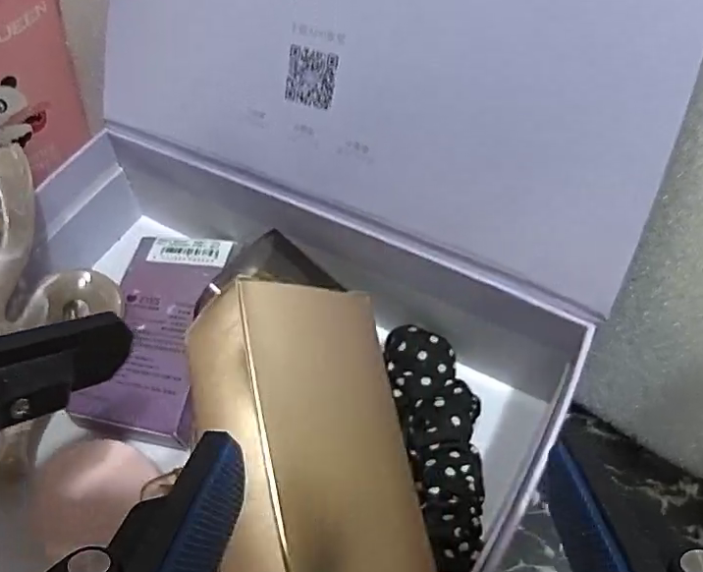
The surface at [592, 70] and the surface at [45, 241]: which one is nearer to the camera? the surface at [592, 70]
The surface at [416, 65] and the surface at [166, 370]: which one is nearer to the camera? the surface at [416, 65]
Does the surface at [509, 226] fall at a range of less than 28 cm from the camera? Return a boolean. true
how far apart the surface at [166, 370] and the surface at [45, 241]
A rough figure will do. approx. 9 cm
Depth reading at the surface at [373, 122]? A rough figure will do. approx. 19 cm
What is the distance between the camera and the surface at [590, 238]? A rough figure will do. approx. 16 cm
